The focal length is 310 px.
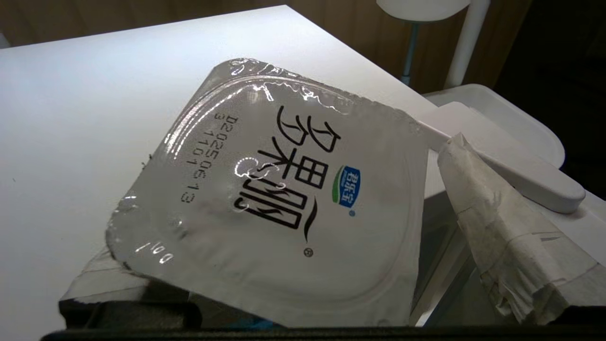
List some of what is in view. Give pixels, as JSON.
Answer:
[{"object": "foil-lidded cup", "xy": [284, 198]}]

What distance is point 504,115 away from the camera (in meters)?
0.576

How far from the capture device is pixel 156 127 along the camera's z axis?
0.205m
